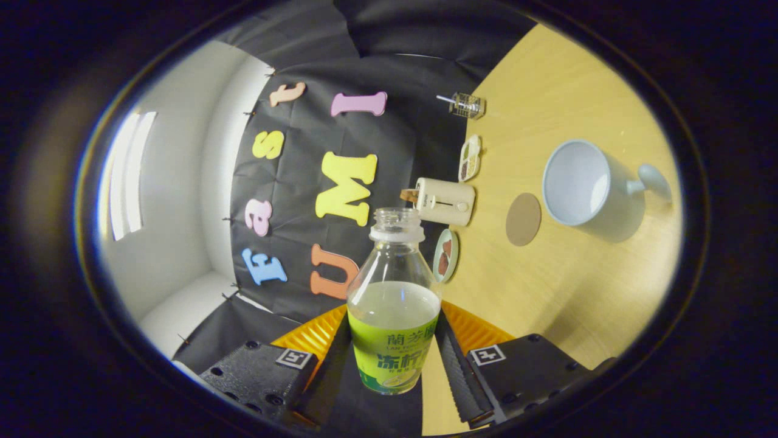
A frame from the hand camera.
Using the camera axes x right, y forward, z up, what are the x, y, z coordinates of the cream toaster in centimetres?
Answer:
(13.4, 49.9, 6.1)
